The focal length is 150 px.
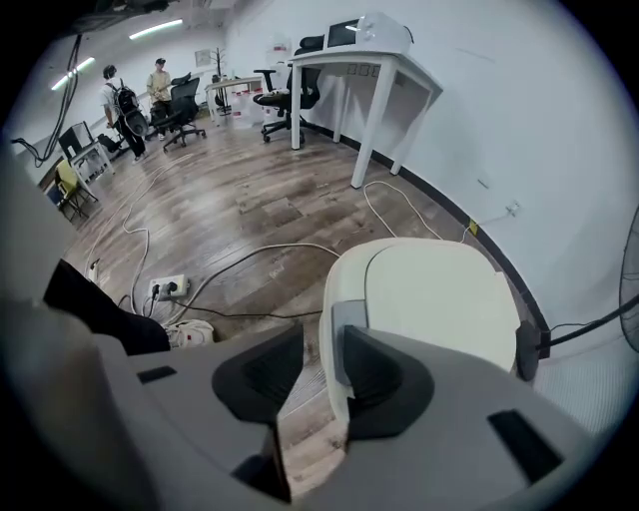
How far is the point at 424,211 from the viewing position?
932mm

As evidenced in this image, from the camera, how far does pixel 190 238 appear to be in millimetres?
626

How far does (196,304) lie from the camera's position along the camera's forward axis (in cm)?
47.0

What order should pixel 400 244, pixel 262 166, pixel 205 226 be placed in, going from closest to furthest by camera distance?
pixel 400 244 < pixel 205 226 < pixel 262 166

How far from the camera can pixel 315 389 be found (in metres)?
0.387

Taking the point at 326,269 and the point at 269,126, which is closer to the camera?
the point at 326,269

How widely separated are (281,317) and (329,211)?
0.580 m

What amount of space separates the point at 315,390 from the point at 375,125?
3.883 ft

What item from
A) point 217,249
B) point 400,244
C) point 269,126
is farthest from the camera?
point 269,126

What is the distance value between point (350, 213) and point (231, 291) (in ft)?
2.278

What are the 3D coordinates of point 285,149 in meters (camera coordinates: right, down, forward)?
(-0.353, -0.982, 1.235)

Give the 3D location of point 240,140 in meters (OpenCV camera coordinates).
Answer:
(-0.946, -1.304, 1.369)

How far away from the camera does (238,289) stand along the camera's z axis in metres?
0.527

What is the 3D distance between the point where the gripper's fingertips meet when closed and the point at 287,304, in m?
0.452

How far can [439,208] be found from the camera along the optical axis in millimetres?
992

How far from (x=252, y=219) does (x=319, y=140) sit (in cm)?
134.7

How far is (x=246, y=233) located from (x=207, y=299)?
342 millimetres

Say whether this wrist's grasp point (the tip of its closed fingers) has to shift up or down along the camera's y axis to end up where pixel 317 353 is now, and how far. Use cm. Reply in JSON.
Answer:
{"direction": "down", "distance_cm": 27.9}

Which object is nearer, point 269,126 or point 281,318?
point 281,318

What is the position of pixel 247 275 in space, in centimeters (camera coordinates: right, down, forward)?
(-30.0, 8.8, 56.1)

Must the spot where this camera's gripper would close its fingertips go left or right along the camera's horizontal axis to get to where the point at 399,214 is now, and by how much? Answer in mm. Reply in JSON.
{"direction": "right", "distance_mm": 487}

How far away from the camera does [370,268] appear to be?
0.150 meters

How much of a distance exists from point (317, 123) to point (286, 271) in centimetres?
194.2

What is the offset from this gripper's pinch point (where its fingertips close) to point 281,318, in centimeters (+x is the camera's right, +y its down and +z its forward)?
(-13.8, 17.4, 38.8)

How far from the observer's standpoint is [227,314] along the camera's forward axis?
0.473 m

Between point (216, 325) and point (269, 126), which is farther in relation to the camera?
point (269, 126)

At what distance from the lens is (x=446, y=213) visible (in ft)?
3.192
